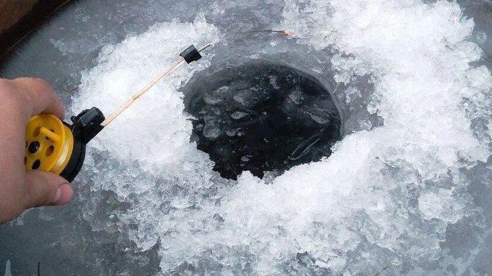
(1) Find the distance between the yellow reel spool and the camera.
Solution: About 0.711 metres
(2) Please report the distance between the lens and the yellow fishing reel located at x=82, y=127.
Solution: About 0.732 metres
(3) Estimate how far from the lens the spot at x=327, y=66 is.
Solution: About 0.902 metres
(4) how far away is the spot at x=367, y=218 from the camera in this shot
Solution: About 0.773 metres
(5) How far off is the spot at x=153, y=237 from whoever took this picture?
Solution: About 0.772 metres
(6) Say the depth of the spot at x=149, y=185.
Solution: About 0.809 metres
